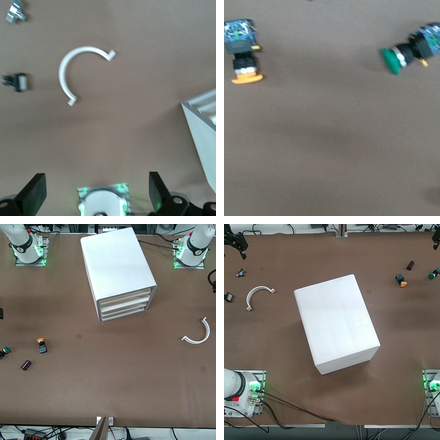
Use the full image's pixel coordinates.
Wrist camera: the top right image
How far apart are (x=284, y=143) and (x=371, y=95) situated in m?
0.138

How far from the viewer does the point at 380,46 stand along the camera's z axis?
441mm

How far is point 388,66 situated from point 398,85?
0.100 ft

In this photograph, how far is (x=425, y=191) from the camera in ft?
1.642

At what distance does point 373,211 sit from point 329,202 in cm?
6.8

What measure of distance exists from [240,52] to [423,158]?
0.290m

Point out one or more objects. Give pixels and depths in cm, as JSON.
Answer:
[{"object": "green button", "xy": [414, 49], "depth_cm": 42.1}, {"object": "yellow button", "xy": [242, 51], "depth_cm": 41.0}]

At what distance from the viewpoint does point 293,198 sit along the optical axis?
0.501 meters

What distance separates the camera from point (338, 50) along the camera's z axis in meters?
0.441

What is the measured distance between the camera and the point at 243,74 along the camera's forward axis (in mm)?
418

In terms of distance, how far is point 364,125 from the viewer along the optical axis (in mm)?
471

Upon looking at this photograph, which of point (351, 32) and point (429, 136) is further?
point (429, 136)

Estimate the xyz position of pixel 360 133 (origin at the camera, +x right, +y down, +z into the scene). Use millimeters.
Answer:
(39, 35, 474)

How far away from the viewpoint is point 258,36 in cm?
43.5

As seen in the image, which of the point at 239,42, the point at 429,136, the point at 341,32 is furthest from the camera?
the point at 429,136

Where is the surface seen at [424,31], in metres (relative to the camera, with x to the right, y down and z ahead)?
(0.112, -0.094, 0.414)

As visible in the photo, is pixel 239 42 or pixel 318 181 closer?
pixel 239 42

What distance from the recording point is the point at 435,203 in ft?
1.663
